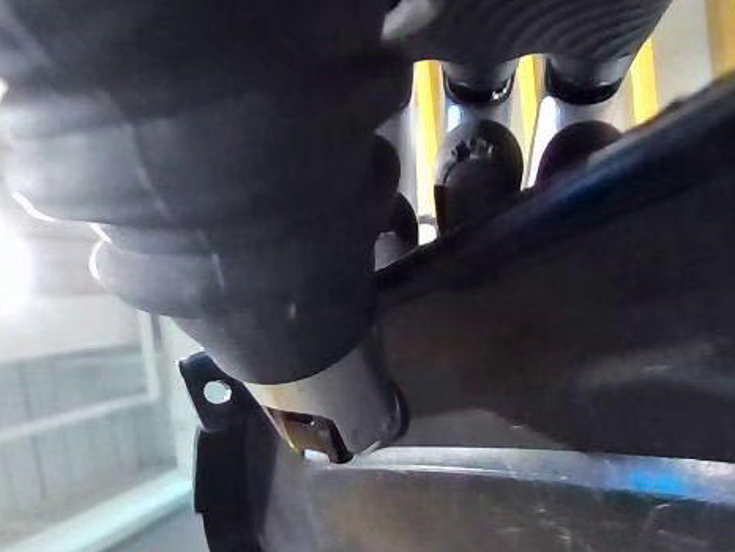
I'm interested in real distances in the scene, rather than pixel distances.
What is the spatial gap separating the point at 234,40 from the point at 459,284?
0.062 meters

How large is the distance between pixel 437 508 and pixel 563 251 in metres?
0.073

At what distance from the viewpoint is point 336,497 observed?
137mm

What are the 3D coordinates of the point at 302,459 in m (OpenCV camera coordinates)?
(-0.020, 0.056, 0.143)

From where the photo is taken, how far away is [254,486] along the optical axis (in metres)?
0.161

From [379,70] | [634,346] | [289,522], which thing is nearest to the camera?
[379,70]

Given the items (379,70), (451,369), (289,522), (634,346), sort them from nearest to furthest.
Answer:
(379,70), (634,346), (451,369), (289,522)

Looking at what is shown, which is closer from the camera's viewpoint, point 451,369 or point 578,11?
point 578,11

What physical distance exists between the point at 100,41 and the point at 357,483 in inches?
4.63

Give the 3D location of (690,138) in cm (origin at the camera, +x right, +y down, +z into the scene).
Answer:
(4.4, -1.9, 6.4)

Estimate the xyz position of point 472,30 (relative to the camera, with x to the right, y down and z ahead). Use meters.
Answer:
(0.016, -0.036, 0.074)

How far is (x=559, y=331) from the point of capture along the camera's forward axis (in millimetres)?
87

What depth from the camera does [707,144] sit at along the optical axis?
0.206 feet

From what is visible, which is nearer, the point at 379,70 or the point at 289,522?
the point at 379,70

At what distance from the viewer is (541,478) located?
0.096 metres

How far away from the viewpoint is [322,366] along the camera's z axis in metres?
0.078

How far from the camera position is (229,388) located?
0.151m

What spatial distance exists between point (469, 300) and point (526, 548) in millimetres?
60

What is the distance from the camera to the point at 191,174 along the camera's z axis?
2.01 inches

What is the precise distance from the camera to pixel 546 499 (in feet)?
0.315

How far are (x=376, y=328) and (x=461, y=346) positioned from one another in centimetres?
2.1

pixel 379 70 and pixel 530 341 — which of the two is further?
pixel 530 341
